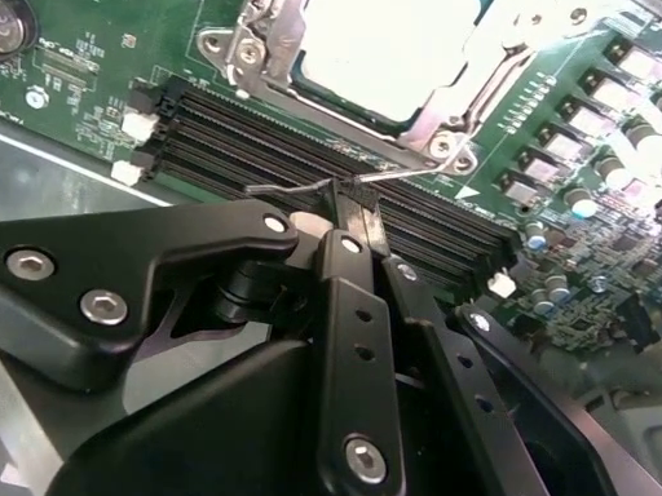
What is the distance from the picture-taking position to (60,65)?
16.8cm

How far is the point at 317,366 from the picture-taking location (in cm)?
7.8

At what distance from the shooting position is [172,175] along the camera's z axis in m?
0.19

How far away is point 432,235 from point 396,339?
0.10 m

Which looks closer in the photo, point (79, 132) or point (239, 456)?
point (239, 456)

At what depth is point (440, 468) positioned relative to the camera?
78 millimetres

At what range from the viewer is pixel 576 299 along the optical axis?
0.22 metres

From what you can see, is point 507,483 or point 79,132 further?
point 79,132

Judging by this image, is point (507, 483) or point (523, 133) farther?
point (523, 133)

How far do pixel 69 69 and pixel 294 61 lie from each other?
0.261ft

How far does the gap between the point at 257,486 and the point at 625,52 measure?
15.3 cm

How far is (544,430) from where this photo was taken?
0.10 m

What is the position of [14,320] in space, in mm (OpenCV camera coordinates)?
(-42, 10, 65)

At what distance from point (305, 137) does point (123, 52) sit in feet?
0.22

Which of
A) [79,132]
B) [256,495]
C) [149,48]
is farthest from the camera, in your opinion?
[79,132]

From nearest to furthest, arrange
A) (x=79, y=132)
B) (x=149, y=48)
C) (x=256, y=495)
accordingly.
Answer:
(x=256, y=495) → (x=149, y=48) → (x=79, y=132)

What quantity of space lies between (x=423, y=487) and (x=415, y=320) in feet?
0.12

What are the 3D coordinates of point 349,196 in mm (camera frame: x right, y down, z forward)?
(5, -15, 150)

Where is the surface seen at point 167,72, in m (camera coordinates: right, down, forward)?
(-0.055, -0.059, 0.168)

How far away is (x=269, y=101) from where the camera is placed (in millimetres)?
169

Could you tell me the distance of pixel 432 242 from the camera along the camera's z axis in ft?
0.67

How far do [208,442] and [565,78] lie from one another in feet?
0.50

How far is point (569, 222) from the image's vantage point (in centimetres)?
19.7
